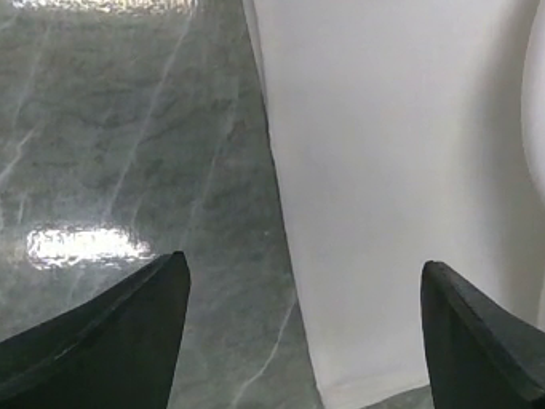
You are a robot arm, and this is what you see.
- Does aligning the hand with the cloth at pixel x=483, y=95 involve moving right? Yes or no?
- yes
- how far forward must the claw go to be level with the cloth
- 17.6 centimeters
